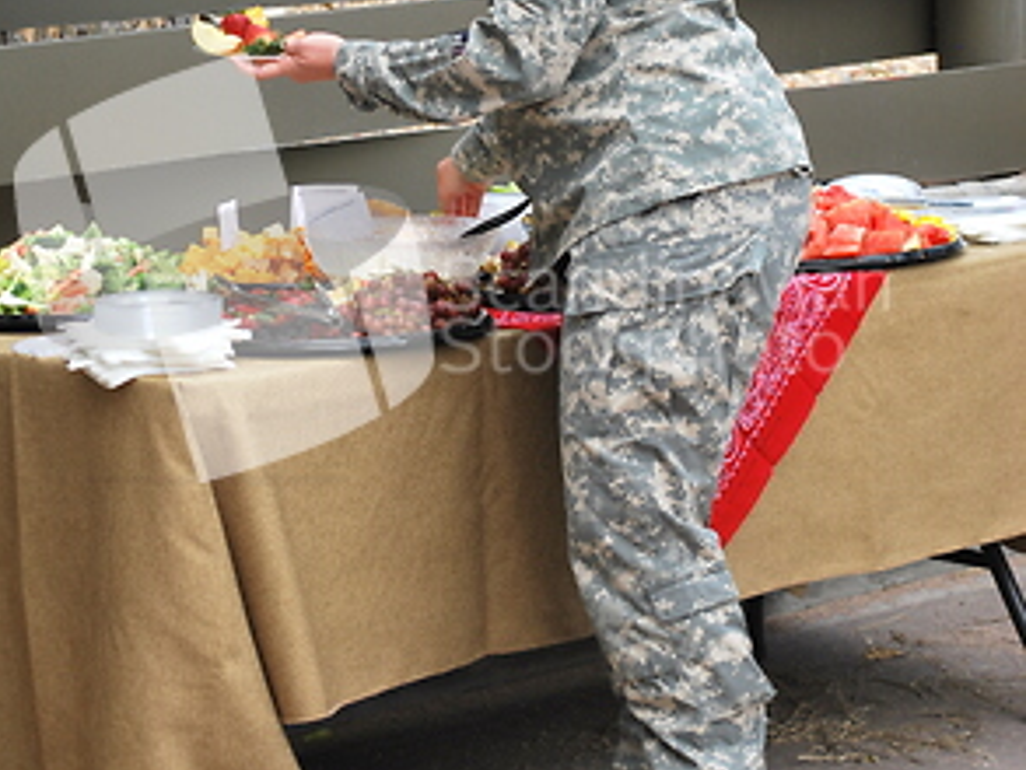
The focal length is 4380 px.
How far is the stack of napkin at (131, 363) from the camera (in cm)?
645.3
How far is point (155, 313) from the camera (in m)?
6.53
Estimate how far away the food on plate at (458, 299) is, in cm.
703.2
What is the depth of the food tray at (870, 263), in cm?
776.1
